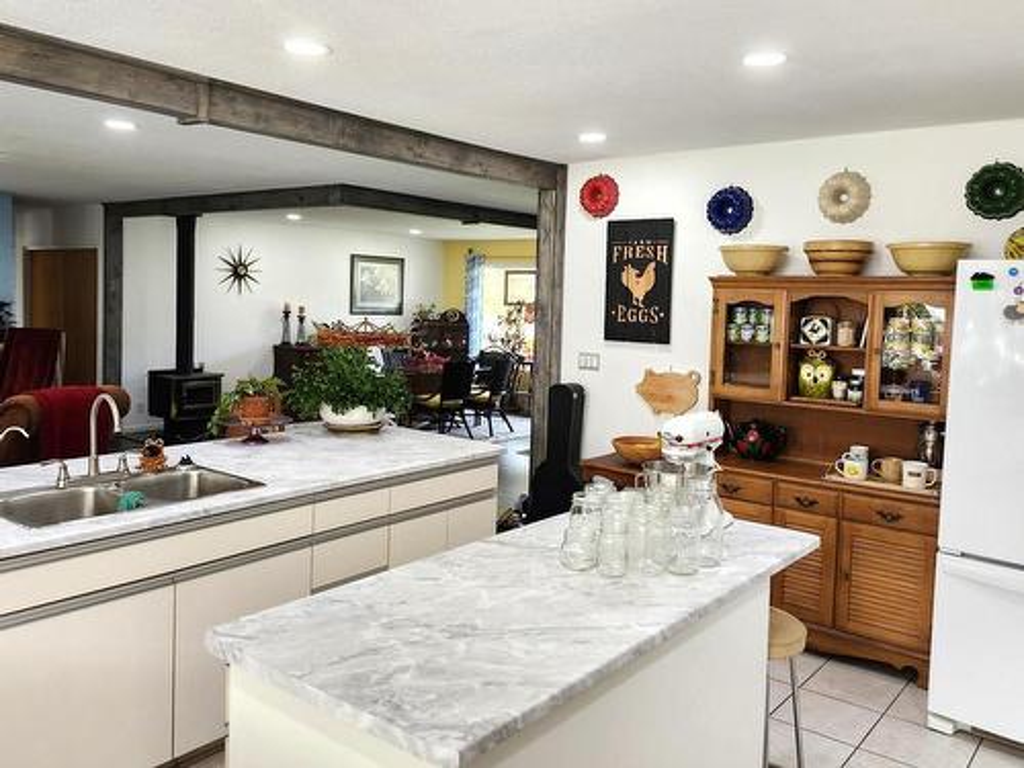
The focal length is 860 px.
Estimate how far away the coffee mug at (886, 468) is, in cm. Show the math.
Edges: (869, 470), (902, 470)
Physical size ≈ 14.6 cm
Size in the image = 902 - 869 = 33 px
Depth = focal length * physical size / size in the image = 860 * 14.6 / 33 = 380.5 cm
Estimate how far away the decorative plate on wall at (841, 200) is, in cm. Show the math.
Edges: (845, 169), (845, 224)
Physical size ≈ 26.5 cm
Size in the image = 224 - 169 = 55 px
Depth = focal length * physical size / size in the image = 860 * 26.5 / 55 = 414.4 cm
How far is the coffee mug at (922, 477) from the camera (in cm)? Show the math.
Edges: (901, 475), (939, 475)
Physical size ≈ 16.4 cm
Size in the image = 939 - 901 = 38 px
Depth = focal length * physical size / size in the image = 860 * 16.4 / 38 = 371.2 cm
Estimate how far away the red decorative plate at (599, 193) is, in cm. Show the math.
Edges: (599, 174), (599, 218)
Physical size ≈ 26.3 cm
Size in the image = 218 - 174 = 44 px
Depth = focal length * physical size / size in the image = 860 * 26.3 / 44 = 514.0 cm
